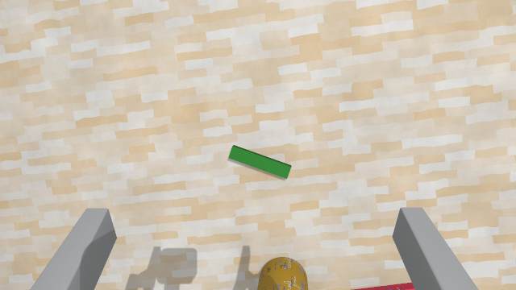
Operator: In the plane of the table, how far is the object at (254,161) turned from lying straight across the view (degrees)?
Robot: 19
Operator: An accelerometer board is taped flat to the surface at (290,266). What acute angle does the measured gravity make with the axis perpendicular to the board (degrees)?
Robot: 90
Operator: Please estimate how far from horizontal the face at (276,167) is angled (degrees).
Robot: 0
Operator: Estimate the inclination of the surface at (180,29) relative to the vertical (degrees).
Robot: 90
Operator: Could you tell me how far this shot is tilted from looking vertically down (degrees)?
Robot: 8
